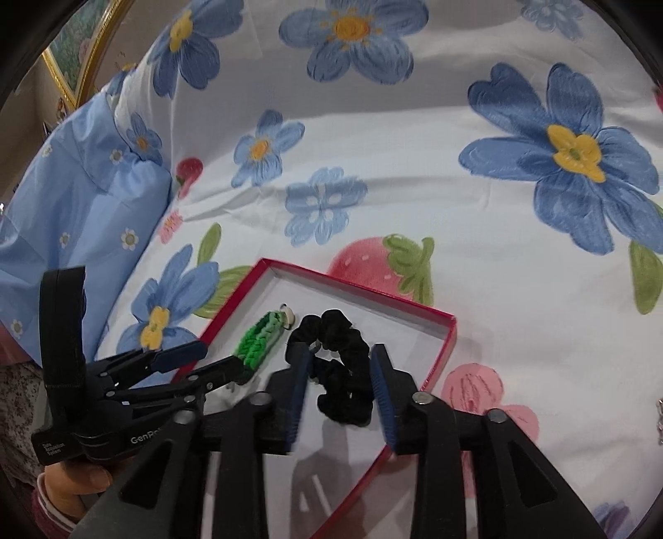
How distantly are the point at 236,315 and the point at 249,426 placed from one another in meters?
0.196

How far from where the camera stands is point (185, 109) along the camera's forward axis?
309 mm

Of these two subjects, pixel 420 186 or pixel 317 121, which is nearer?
pixel 420 186

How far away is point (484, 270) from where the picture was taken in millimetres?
152

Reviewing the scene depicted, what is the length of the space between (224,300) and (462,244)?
0.785ft

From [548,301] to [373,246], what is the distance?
0.142m

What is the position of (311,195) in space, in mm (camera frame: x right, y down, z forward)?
(-28, -100, 274)

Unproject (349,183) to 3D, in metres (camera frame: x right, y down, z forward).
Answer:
(0.014, -0.105, 0.250)

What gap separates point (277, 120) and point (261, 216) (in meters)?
0.148

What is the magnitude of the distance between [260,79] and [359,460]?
1.381 feet

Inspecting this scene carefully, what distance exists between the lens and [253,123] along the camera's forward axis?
0.318 m

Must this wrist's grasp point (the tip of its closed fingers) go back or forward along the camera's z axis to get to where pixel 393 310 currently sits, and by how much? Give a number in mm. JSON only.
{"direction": "forward", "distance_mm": 39}

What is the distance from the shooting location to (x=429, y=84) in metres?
0.206

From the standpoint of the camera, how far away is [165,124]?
347 millimetres

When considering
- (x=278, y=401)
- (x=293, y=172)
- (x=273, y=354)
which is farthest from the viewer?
(x=293, y=172)

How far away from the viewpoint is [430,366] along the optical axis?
0.475 feet

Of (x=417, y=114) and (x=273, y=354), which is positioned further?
(x=417, y=114)

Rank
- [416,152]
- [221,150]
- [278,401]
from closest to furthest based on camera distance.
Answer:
1. [278,401]
2. [416,152]
3. [221,150]

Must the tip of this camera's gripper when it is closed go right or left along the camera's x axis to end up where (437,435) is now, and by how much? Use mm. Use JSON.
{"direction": "right", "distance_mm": 27}

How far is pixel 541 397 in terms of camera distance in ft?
0.321

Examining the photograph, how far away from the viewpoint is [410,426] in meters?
0.067

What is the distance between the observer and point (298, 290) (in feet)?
0.757

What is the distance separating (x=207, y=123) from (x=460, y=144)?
0.389 m

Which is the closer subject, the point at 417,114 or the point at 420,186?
the point at 420,186

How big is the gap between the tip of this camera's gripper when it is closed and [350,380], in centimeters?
2.7

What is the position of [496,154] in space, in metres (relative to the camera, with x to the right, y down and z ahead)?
(0.154, -0.125, 0.188)

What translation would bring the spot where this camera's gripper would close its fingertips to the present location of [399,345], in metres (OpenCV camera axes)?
(0.040, 0.004, 0.032)
